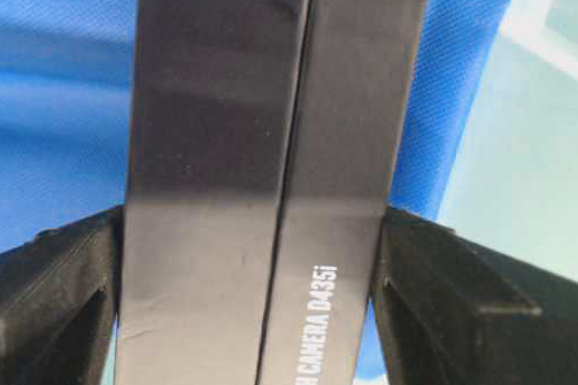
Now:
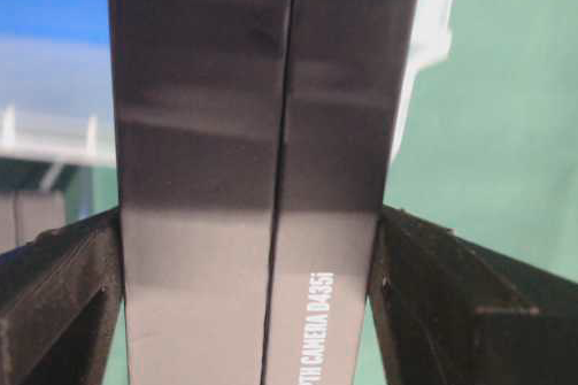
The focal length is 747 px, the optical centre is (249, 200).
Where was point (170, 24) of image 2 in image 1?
moved
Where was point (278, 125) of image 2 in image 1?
moved
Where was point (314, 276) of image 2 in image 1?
moved
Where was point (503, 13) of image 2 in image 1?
out of view
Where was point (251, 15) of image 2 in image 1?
moved
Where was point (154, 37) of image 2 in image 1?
moved
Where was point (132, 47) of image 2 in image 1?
moved
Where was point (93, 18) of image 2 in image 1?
hidden
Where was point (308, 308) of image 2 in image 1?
moved
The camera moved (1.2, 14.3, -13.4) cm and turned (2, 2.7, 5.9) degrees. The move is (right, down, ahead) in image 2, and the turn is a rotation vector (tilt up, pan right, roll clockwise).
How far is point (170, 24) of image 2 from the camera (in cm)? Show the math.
In image 1: it moved, so can't triangulate
Estimated depth ~ 11.0 cm
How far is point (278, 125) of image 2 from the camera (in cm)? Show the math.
In image 1: it moved, so can't triangulate
Estimated depth ~ 12.1 cm
